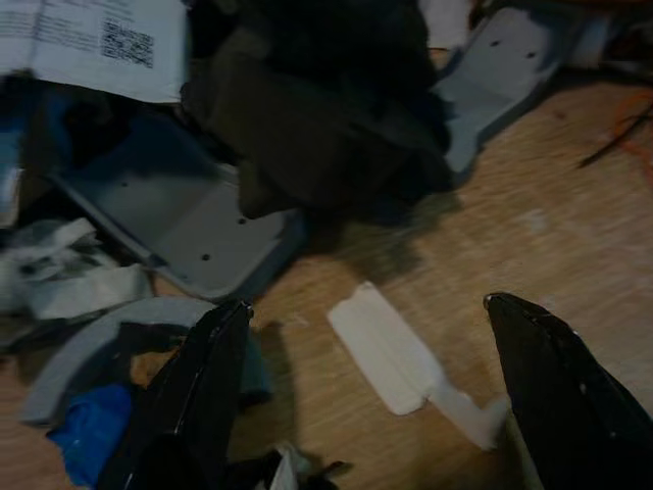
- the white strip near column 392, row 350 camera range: 0.125 m
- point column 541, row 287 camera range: 0.137 m
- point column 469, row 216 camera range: 0.157 m
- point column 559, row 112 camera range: 0.193 m
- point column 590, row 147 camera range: 0.177 m
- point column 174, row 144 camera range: 0.164 m
